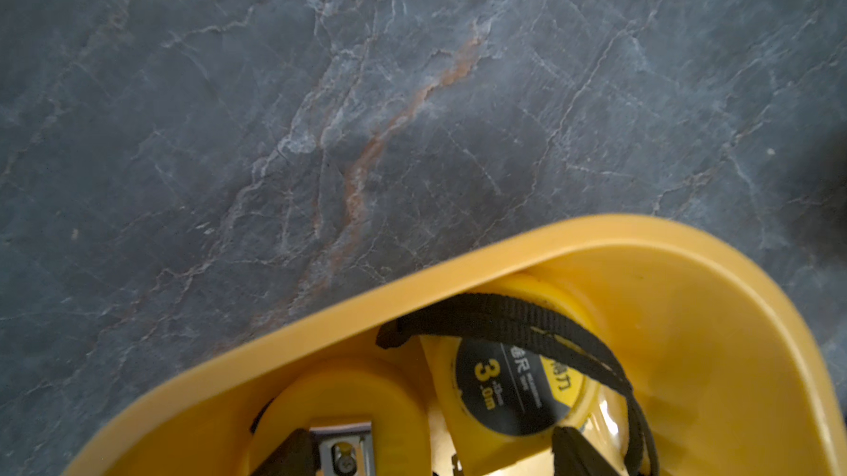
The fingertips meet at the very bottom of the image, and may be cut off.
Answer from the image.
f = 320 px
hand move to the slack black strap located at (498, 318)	right by 1.9 centimeters, up by 3.8 centimeters, forward by 1.0 centimeters
